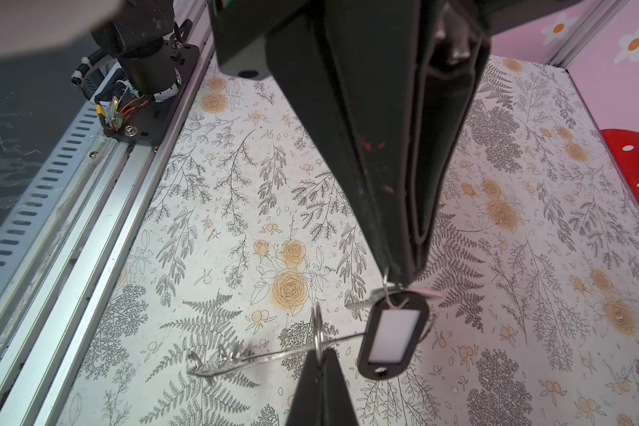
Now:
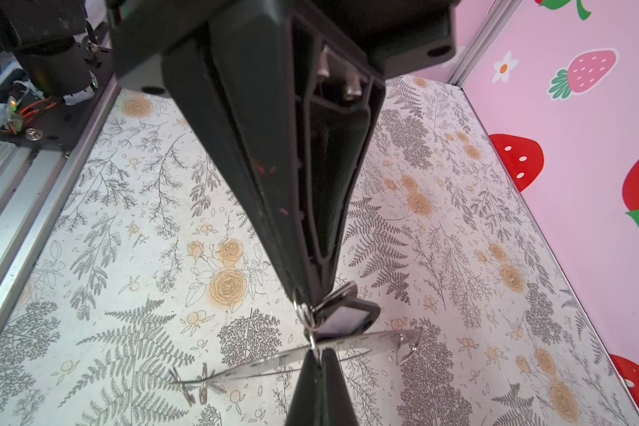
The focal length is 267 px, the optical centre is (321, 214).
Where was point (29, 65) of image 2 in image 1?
[127, 66]
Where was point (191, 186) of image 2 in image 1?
[259, 183]
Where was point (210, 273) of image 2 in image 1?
[273, 273]
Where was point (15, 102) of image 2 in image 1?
[117, 101]
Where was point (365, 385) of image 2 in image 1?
[425, 414]
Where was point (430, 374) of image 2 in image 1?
[502, 415]
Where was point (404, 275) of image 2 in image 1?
[478, 297]
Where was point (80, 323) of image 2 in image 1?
[163, 309]
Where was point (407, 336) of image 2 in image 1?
[478, 368]
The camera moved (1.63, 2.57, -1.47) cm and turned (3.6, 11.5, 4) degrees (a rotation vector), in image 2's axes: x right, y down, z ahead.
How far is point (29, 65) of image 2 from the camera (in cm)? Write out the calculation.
Same point in image 1: (127, 66)
Lens distortion: small, but non-square pixels can throw off triangulation
Estimated depth ≈ 30.7 cm
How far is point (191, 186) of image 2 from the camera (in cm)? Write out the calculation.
Same point in image 1: (259, 183)
Lens distortion: small
With the camera's turn undone = (259, 183) rotated by (-3.6, -11.5, -4) degrees = (198, 205)
Parallax in y = 205 − 186 = 19 px
Pixels from centre = 205 − 214 = -9 px
Depth = (focal length × move down − pixels from centre × move ahead) / parallax = (267 × 2.57 − (-9) × (-1.47)) / 19 = (686.19 − 13.23) / 19 = 672.96 / 19 = 35.4 cm
